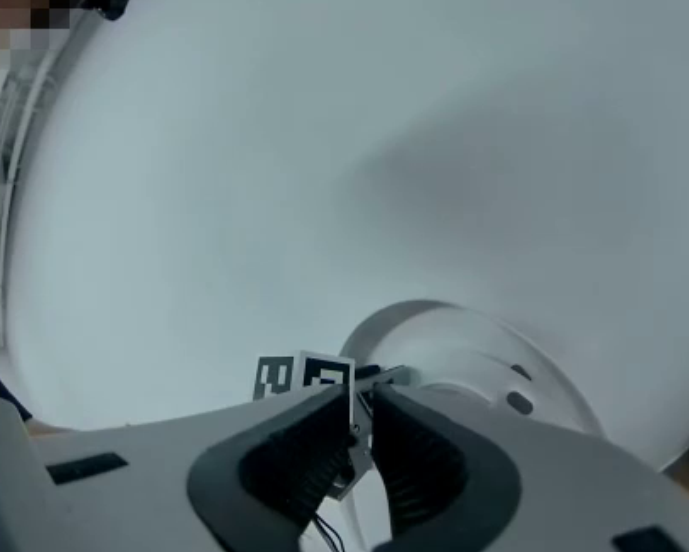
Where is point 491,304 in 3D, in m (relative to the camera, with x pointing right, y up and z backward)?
(0.211, -0.044, -0.338)

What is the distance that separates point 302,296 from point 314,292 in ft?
0.082

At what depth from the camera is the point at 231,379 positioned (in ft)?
1.812

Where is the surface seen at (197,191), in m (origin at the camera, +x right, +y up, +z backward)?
(-0.320, 0.179, -0.498)

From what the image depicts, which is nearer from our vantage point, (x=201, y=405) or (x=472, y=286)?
(x=472, y=286)

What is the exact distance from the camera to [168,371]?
624 mm

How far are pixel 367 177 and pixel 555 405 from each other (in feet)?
1.506

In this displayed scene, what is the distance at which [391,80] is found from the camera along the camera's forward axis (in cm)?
35.7

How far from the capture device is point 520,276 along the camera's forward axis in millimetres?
357

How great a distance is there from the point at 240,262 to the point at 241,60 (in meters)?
0.432

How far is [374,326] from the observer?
388 millimetres

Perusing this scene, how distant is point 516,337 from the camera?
31.8cm

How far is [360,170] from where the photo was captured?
39.7 cm

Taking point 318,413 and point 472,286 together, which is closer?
point 318,413

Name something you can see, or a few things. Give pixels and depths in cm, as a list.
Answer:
- toilet [465, 366]: 35.1 cm

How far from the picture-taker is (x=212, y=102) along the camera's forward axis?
45.5 centimetres

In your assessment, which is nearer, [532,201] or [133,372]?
[532,201]

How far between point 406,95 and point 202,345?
66.6cm
